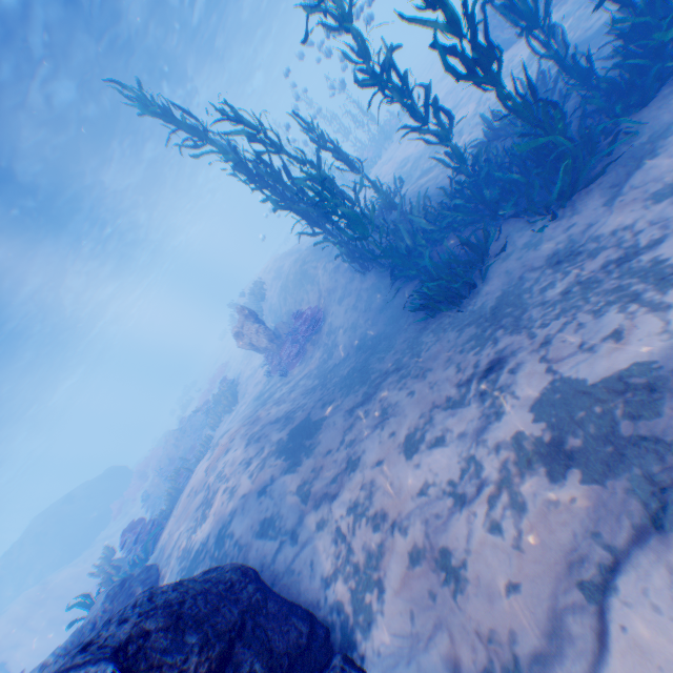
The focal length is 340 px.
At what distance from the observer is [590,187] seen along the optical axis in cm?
568

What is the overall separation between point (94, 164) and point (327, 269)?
1511 centimetres

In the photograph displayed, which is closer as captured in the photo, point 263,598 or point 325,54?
point 263,598

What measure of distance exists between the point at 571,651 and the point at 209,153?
1038 centimetres

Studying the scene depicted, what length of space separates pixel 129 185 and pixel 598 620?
2970cm

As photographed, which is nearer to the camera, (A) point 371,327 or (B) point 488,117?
(A) point 371,327

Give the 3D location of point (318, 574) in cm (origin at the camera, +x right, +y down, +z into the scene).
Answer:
(-24, 314, 444)

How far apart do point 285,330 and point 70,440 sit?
295 feet

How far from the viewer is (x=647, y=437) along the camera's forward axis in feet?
8.02

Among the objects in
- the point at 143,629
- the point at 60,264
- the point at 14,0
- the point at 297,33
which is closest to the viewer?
the point at 143,629

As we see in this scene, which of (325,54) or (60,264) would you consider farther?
(60,264)

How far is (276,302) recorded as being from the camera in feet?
63.5

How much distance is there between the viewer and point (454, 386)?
4703 mm

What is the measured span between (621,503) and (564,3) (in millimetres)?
15970

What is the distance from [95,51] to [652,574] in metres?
20.5

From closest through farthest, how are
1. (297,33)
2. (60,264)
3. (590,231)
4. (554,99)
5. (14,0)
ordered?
1. (590,231)
2. (554,99)
3. (14,0)
4. (60,264)
5. (297,33)

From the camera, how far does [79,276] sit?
82.7 ft

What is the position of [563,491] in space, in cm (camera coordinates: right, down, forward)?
(183, 125, 272)

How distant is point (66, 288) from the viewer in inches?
966

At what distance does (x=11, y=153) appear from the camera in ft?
41.2

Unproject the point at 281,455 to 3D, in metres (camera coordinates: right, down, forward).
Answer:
(-1.12, 2.43, 6.86)

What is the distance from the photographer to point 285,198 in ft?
30.8

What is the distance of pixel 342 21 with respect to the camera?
21.2ft
